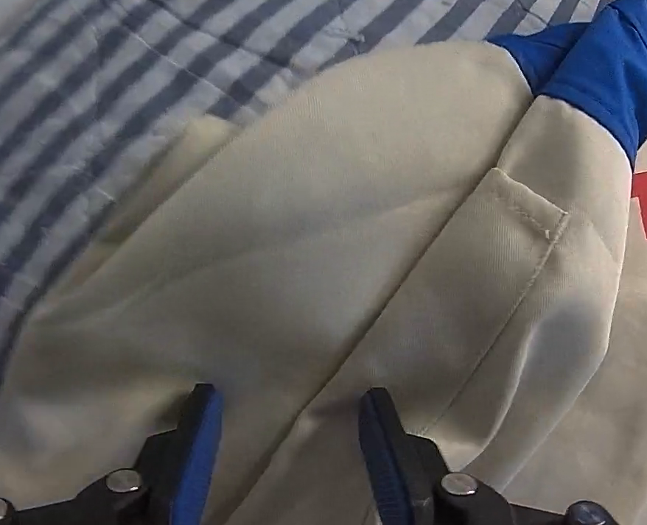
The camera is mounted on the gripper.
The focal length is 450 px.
The scene depth at pixel (443, 271) is 5 in.
The scene depth at pixel (51, 199) is 6 in.
The scene depth at pixel (222, 19) is 7 in.
